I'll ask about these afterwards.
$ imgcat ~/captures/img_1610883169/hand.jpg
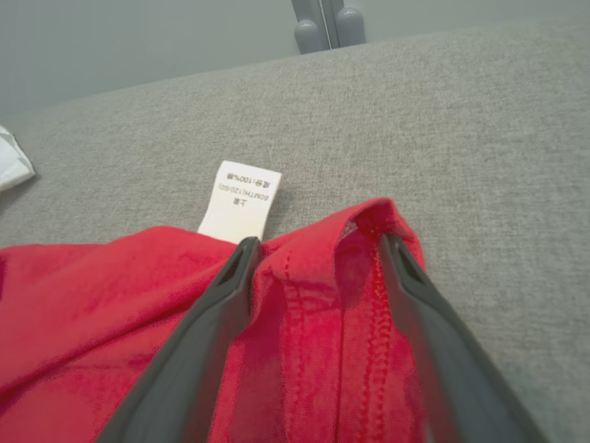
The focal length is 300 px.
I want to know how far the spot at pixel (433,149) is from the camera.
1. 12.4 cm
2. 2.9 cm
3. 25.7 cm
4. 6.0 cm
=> 1.
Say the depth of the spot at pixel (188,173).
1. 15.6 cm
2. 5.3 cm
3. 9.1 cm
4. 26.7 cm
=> 1.
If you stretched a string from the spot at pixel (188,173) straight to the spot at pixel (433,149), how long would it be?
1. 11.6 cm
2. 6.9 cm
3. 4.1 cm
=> 1.
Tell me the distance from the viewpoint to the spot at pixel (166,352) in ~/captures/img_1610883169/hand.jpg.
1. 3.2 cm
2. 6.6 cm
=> 2.
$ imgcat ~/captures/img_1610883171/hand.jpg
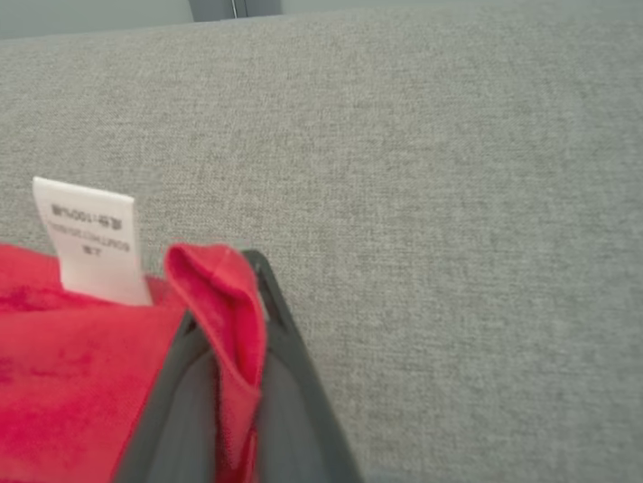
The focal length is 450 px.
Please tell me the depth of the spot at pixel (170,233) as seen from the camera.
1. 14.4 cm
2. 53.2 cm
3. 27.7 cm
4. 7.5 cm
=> 1.
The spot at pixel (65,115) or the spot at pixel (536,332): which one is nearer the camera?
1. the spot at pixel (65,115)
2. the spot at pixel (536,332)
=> 2.
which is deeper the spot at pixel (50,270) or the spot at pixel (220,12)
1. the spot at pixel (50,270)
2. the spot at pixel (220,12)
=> 2.
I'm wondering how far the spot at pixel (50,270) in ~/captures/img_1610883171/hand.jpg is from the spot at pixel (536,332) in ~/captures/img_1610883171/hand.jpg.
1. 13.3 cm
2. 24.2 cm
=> 1.
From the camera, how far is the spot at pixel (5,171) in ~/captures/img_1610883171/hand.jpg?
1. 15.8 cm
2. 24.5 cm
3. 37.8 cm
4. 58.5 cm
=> 1.
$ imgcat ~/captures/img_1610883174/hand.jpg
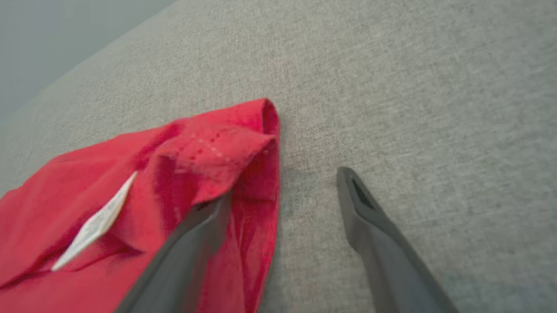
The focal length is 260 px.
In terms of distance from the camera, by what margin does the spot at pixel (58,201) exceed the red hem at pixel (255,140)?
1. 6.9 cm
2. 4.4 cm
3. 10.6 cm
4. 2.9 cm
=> 2.
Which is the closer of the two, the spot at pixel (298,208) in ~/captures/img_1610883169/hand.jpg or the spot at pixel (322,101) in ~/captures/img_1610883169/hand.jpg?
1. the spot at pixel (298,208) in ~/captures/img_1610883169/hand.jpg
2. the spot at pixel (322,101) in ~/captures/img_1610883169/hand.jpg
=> 1.
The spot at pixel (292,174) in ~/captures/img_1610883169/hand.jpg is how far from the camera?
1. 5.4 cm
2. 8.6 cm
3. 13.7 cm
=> 3.
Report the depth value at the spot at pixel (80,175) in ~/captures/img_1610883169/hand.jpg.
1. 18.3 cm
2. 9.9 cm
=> 1.
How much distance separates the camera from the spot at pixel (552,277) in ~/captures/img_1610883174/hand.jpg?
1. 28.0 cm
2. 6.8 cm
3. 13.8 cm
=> 2.
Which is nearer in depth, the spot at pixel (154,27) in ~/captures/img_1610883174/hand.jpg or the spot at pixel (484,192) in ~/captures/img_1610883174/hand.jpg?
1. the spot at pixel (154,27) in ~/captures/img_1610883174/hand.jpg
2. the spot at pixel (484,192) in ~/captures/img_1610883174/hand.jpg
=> 2.
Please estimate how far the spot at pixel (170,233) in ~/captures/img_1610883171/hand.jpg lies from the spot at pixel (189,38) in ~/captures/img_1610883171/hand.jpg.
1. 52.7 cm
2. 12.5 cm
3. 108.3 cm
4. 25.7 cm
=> 2.
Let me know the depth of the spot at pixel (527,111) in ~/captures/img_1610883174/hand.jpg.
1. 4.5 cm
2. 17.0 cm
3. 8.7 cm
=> 3.
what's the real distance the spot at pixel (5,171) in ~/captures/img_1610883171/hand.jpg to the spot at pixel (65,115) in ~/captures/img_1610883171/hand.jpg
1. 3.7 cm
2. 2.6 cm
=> 1.
